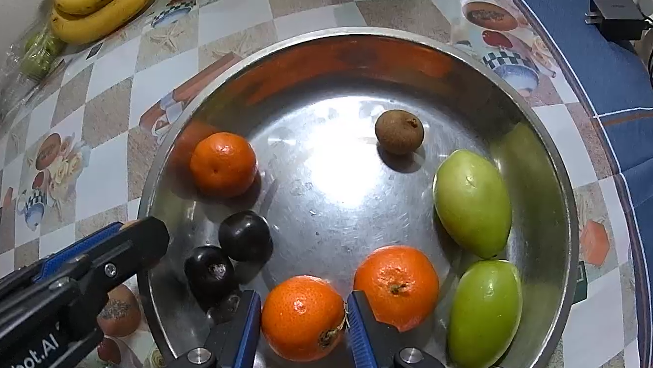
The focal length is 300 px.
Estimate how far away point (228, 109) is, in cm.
16.8
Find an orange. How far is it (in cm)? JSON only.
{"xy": [302, 317], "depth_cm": 10.6}
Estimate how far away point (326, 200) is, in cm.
16.7
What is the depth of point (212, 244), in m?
0.17
